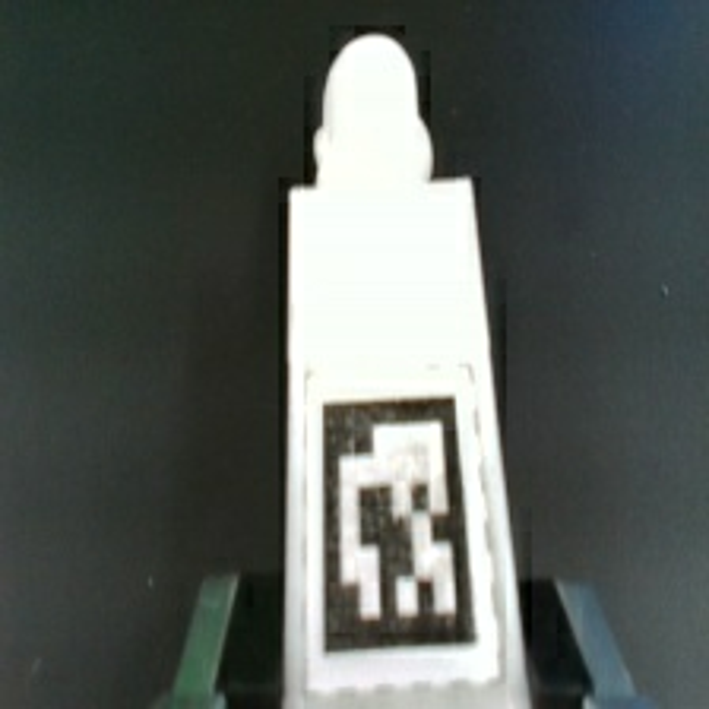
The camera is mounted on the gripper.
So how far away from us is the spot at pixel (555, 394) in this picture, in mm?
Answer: 109mm
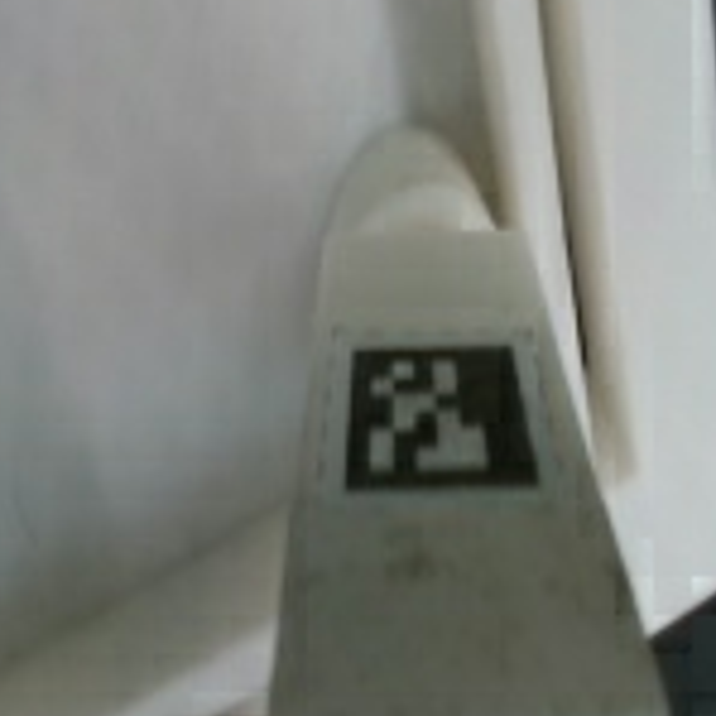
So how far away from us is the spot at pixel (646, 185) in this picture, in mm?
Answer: 125mm
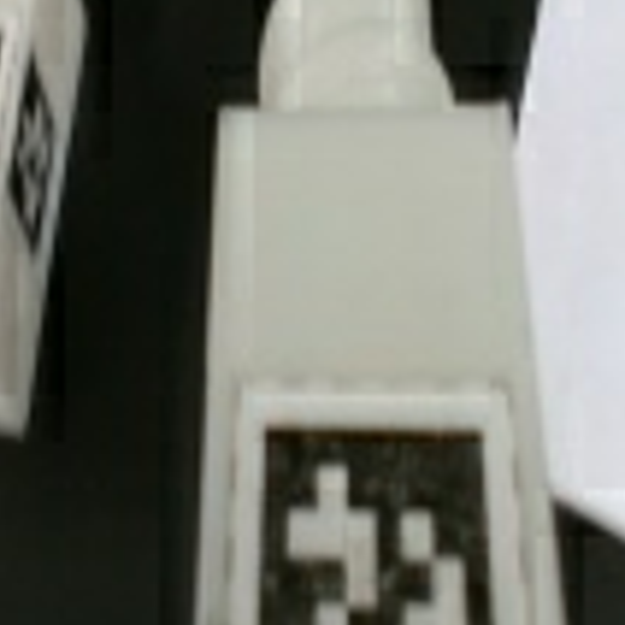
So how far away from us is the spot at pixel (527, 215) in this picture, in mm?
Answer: 212mm
